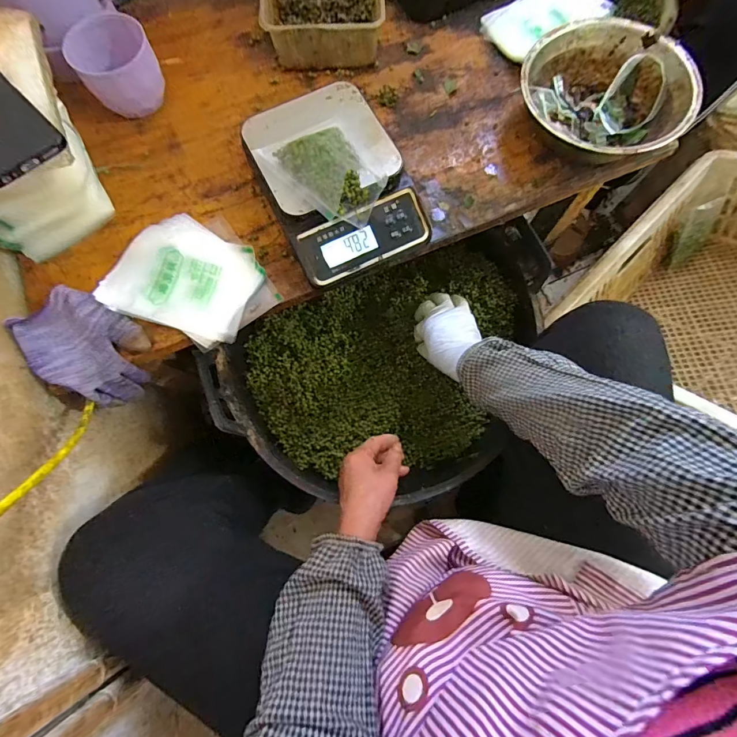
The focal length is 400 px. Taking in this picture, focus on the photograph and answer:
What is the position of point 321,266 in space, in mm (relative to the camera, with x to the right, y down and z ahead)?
(-52, -112, 436)

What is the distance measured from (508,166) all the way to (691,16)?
54.0 centimetres

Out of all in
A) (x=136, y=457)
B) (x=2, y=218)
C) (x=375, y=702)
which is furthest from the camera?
(x=136, y=457)

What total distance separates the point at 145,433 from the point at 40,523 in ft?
0.731

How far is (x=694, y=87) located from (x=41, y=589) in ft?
2.674

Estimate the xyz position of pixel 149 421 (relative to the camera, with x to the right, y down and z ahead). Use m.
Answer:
(-0.325, 0.079, 0.589)

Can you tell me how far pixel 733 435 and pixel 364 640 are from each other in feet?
1.014

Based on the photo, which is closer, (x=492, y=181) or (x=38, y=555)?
(x=38, y=555)

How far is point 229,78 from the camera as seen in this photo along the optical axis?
53.9 cm

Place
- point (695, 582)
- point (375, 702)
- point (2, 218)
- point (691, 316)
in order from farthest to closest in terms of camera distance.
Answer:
1. point (691, 316)
2. point (2, 218)
3. point (375, 702)
4. point (695, 582)

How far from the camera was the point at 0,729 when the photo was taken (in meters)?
0.247

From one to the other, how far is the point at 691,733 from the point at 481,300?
50.3cm

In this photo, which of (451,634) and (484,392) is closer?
(451,634)

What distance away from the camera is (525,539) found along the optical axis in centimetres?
41.4

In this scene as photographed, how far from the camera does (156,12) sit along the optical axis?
58.0 centimetres

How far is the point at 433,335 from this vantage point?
0.511 m

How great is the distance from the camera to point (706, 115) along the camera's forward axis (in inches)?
27.04

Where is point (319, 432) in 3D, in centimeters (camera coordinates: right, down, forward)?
(-7.1, 9.4, 57.9)

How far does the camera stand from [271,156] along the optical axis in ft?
1.402

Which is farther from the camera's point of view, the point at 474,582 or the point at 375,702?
the point at 474,582

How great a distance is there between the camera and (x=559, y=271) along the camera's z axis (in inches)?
36.48

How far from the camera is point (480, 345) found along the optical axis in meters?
0.472

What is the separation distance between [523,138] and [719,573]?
1.621 feet
